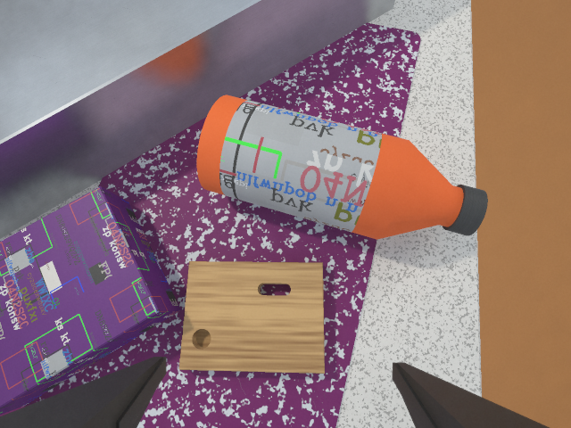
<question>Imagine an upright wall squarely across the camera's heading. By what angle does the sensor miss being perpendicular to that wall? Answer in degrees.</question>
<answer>16</answer>
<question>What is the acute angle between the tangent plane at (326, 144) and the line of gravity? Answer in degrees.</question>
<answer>85</answer>
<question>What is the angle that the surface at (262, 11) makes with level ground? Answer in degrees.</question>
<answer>90</answer>
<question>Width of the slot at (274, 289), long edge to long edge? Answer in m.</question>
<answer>0.008</answer>
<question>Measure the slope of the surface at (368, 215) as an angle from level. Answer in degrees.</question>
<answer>54</answer>
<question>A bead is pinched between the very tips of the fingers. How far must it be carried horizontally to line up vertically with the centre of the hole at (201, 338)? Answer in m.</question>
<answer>0.057</answer>
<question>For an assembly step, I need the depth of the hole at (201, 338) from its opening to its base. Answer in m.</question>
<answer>0.009</answer>
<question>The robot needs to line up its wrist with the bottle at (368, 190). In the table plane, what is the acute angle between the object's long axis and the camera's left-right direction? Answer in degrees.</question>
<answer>17</answer>
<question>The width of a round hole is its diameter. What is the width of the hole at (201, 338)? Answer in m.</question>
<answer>0.012</answer>
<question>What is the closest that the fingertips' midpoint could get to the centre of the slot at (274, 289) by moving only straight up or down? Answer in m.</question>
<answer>0.031</answer>
